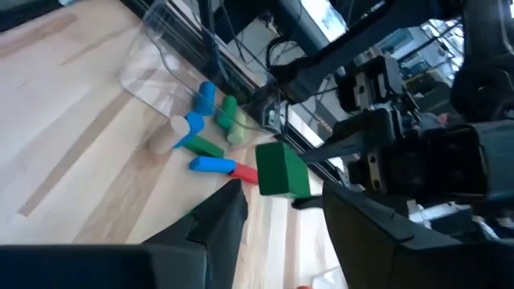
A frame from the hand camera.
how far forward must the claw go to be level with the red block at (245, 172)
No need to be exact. 33 cm
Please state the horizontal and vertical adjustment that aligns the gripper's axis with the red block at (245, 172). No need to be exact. left 4 cm, then down 15 cm
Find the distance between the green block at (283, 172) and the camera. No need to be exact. 11 cm
